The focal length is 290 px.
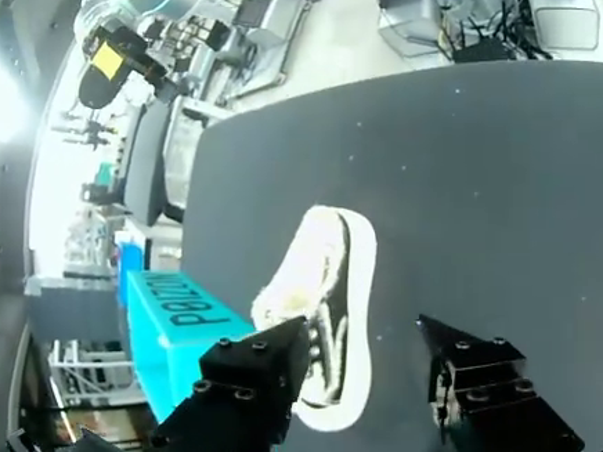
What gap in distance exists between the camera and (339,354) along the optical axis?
0.259 metres

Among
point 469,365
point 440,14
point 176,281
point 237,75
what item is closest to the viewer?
point 469,365

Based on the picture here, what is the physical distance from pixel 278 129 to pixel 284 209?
139mm

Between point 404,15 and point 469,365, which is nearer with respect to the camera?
point 469,365

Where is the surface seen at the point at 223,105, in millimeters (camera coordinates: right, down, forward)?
(-731, -1041, 2381)

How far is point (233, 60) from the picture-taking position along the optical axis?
2103 millimetres

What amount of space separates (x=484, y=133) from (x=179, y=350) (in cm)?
44.9

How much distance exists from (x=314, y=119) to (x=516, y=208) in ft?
0.957

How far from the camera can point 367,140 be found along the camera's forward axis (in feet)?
1.058

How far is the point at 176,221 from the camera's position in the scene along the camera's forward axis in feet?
4.469

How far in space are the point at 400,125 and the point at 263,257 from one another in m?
0.280

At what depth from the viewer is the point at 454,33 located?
761 mm

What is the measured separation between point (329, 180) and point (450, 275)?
0.189 metres

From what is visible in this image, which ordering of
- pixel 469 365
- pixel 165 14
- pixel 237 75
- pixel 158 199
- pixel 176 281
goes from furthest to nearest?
pixel 237 75 → pixel 158 199 → pixel 176 281 → pixel 165 14 → pixel 469 365

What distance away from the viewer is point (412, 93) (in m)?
0.282

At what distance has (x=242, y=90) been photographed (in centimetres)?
205.7

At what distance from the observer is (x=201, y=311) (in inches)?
19.10

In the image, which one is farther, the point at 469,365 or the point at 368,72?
the point at 368,72

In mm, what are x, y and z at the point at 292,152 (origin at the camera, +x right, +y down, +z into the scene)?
(-15, -107, 423)

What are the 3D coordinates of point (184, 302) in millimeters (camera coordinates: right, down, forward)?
(-226, 142, 512)

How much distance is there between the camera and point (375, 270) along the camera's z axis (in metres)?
0.300

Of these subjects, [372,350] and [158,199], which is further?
[158,199]

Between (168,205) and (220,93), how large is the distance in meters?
1.609
